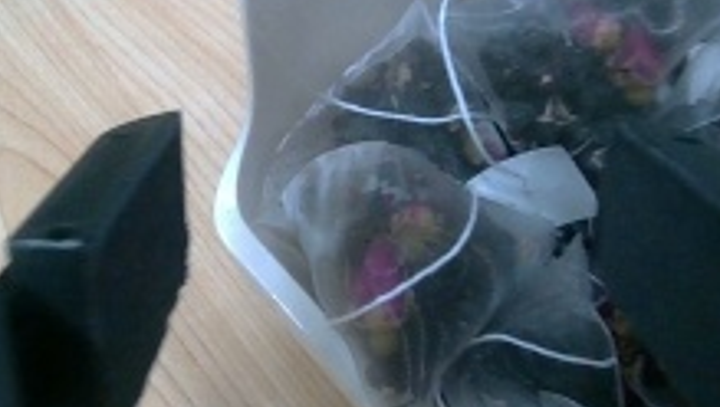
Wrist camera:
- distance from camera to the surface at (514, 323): 12.7 centimetres.
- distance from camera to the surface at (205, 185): 21.8 centimetres.
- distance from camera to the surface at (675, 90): 12.6 centimetres.
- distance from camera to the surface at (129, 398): 7.8 centimetres.
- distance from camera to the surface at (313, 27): 13.7 centimetres.
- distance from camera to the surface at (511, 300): 12.7 centimetres.
